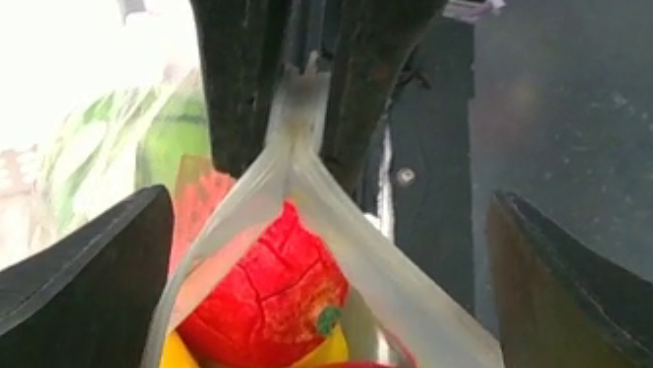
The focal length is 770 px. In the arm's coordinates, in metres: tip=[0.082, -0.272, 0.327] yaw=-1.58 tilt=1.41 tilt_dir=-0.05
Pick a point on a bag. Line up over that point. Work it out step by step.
Bag: pixel (402, 321)
Going straight down, the gripper lands at: (327, 207)
Offset right in the image: about 0.012 m
Offset up in the image: about -0.023 m
Image right, in the arm's axes = (cos(yaw), sin(yaw)) = (cos(-1.58), sin(-1.58)) = (-0.009, -1.000)
Image up, in the arm's axes = (-sin(yaw), cos(yaw)) = (1.000, -0.009)
Move = offset right * image right + offset up * image up = 0.012 * (-0.009, -1.000) + (-0.023) * (1.000, -0.009) = (-0.023, -0.012) m
Target = tip + move = (0.082, -0.272) + (-0.023, -0.012) = (0.059, -0.284) m
Distance to move = sqrt((-0.023)^2 + (-0.012)^2) = 0.026 m
Lined up before the move (within 0.02 m)? 0.026 >= 0.02, so no
